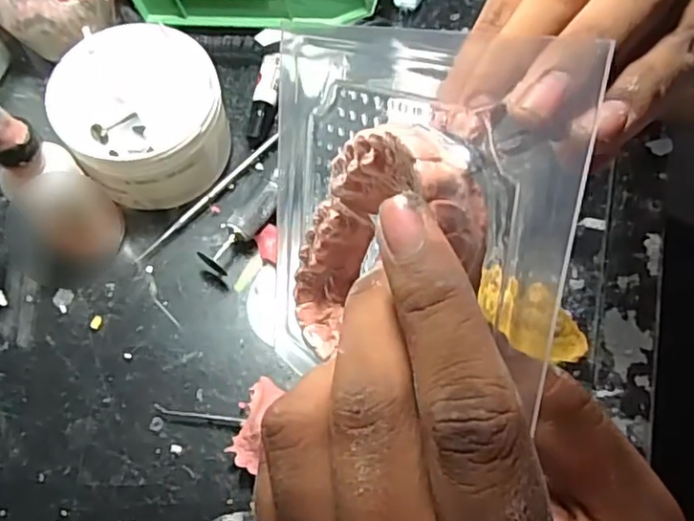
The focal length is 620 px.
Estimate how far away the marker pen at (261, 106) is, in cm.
40.3
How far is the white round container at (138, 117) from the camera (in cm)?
37.1
